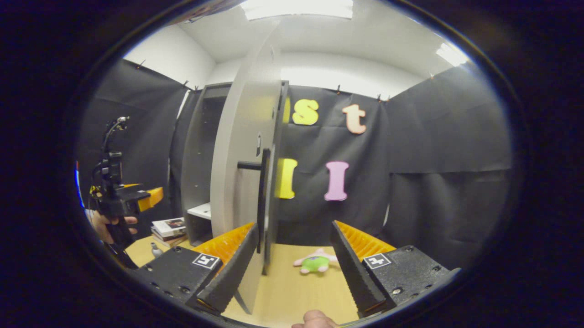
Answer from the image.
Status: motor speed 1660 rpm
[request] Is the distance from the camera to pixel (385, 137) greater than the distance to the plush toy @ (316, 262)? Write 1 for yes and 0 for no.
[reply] 1
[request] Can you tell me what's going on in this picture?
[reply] A fisheye view shows a gripper with orange-lined jaws in front of an open grey cabinet door, with a soft toy on a wooden table and colourful letters on a dark curtain behind.
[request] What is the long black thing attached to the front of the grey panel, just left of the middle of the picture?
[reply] A door handle
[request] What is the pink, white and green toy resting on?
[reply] It is resting on the light wooden tabletop.
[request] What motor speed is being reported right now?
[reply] The reported motor speed is 1660 rpm.
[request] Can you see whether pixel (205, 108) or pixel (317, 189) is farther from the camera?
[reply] Pixel (317, 189).
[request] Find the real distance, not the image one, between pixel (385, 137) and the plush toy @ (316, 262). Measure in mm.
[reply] 1010 millimeters.
